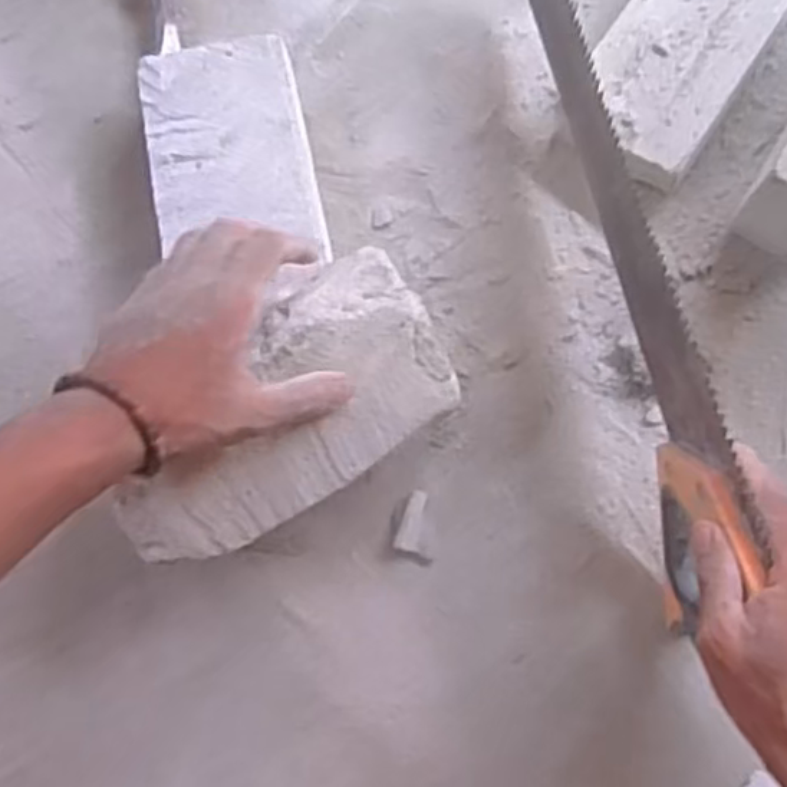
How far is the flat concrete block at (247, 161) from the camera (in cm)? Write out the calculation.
Endpoints: (282, 40), (321, 259)
Real size: about 15.3 cm
Size in the image = sqrt((321 - 282)^2 + (259 - 40)^2) = 222 px
Focal length: about 900 px
Distance = focal length * real size / size in the image = 900 * 15.3 / 222 = 62.0 cm
